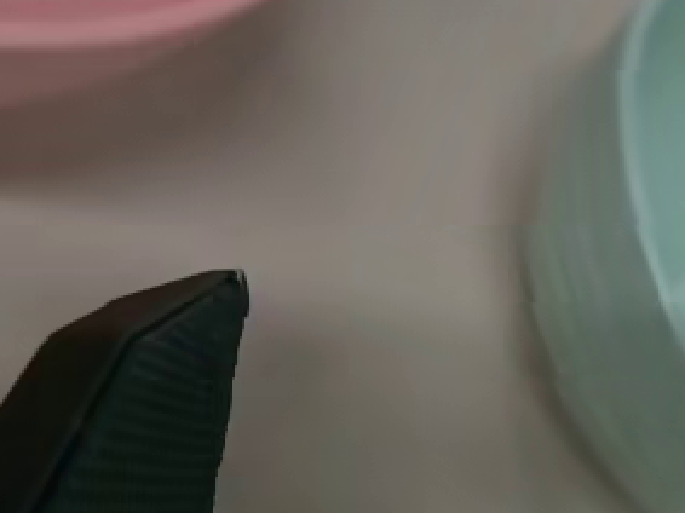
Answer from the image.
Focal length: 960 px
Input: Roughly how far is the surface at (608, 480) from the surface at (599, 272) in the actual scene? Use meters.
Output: 0.058 m
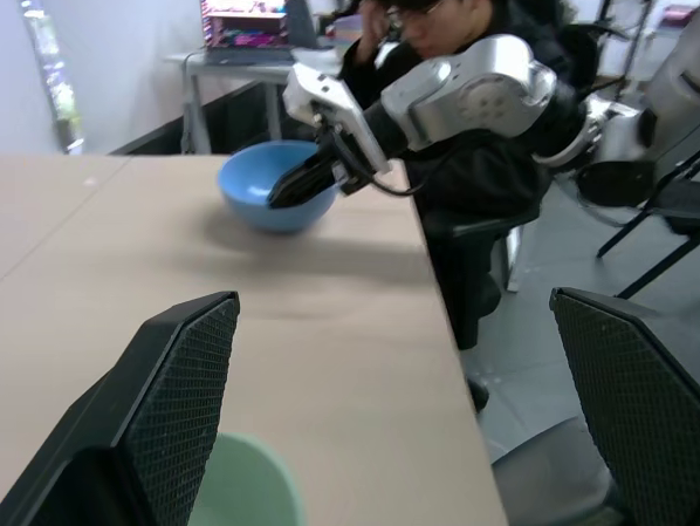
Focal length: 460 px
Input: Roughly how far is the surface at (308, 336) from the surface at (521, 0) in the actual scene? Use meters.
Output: 0.819 m
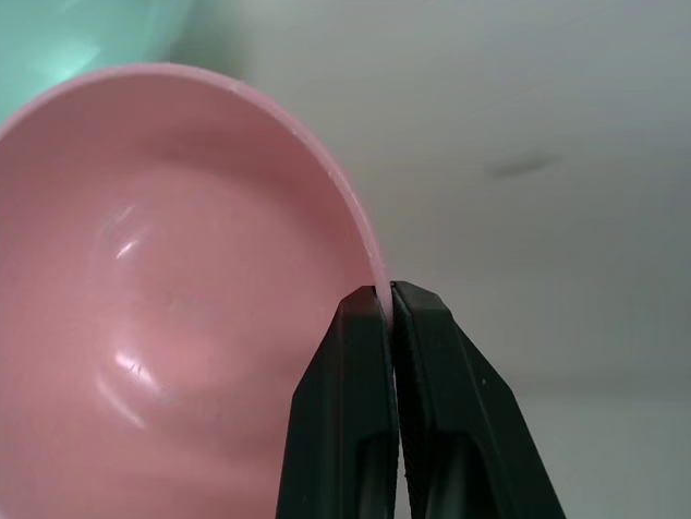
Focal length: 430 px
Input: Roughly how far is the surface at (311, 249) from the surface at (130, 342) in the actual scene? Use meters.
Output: 0.075 m
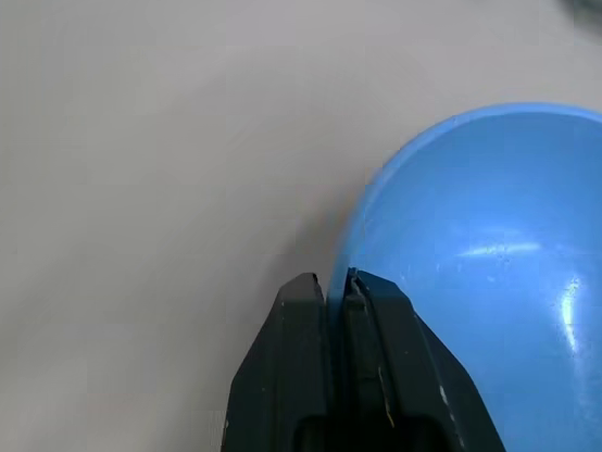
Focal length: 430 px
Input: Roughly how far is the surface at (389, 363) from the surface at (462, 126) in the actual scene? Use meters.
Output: 0.069 m
